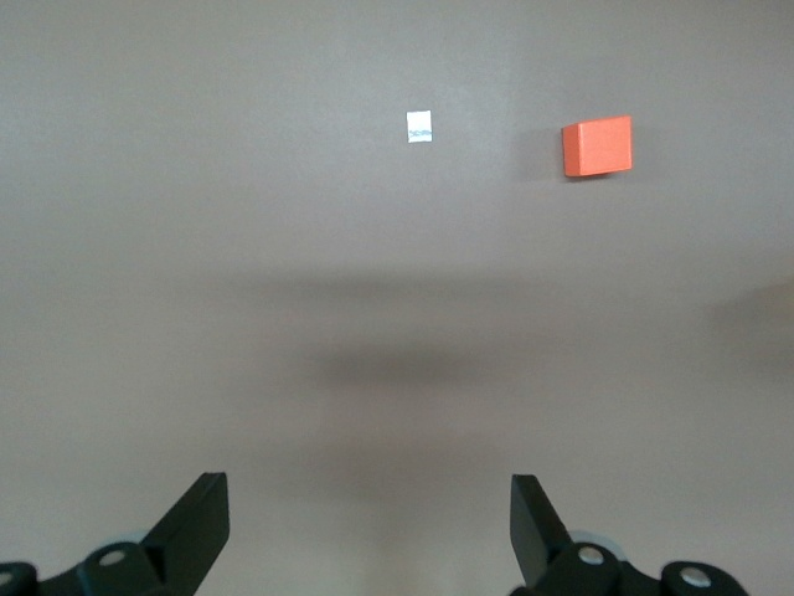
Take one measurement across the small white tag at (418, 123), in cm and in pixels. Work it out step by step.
Actual size ≈ 3.0 cm
Opposite edges: (418, 111), (420, 142)
Apparent size = √((420 − 418)² + (142 − 111)²) = 31 px
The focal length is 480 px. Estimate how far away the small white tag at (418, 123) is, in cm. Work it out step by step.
Depth = focal length × actual size ÷ apparent size = 480 × 3.0 ÷ 31 = 46.5 cm
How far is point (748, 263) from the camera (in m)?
0.521
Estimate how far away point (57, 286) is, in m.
0.531
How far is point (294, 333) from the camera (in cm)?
54.4
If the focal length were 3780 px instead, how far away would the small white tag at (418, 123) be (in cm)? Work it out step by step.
Depth = focal length × actual size ÷ apparent size = 3780 × 3.0 ÷ 31 = 365.8 cm
